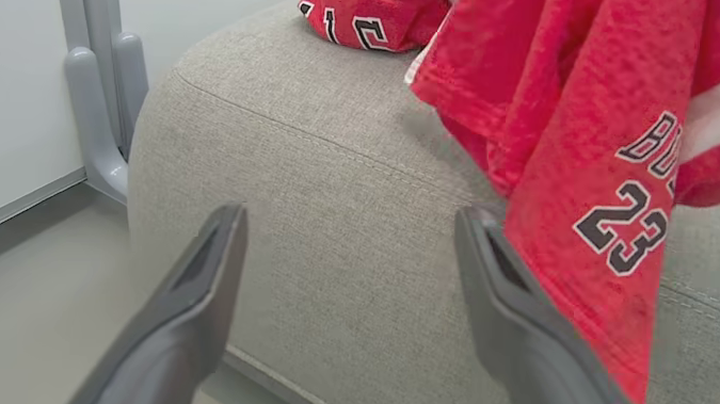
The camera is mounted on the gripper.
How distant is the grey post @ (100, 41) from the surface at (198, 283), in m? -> 0.656 m
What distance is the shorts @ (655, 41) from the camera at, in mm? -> 215 mm
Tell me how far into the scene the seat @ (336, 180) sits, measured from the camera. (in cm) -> 34.6 cm
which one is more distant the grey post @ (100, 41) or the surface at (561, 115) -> the grey post @ (100, 41)
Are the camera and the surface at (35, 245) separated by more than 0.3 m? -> yes
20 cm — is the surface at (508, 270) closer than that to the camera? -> yes
